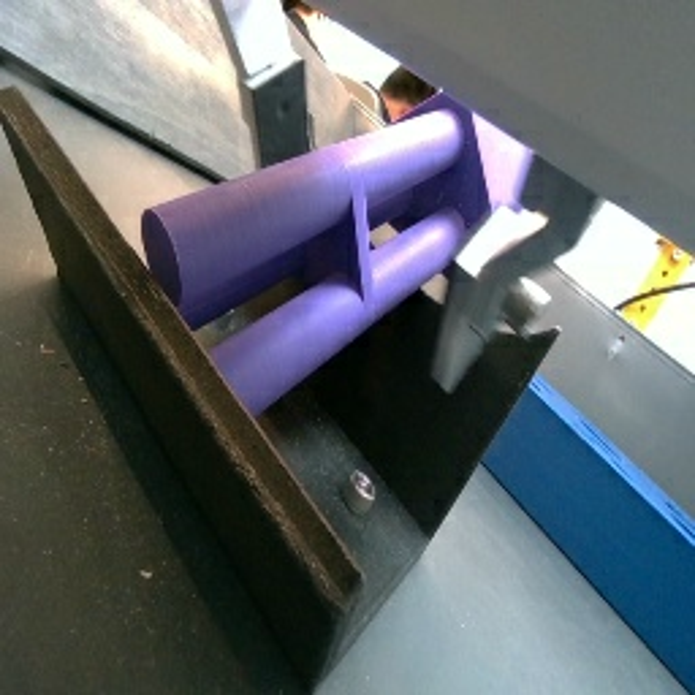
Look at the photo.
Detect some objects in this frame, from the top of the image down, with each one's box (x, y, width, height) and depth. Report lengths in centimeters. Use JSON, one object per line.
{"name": "black open holder", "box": [0, 90, 557, 594], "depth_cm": 12.2}
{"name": "purple plastic double cylinder", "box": [144, 111, 326, 304], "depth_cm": 8.7}
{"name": "yellow part", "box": [622, 239, 70, 92], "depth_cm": 52.6}
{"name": "metal bolt", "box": [608, 337, 16, 24], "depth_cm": 49.7}
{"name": "metal bolt", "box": [342, 470, 33, 46], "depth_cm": 12.8}

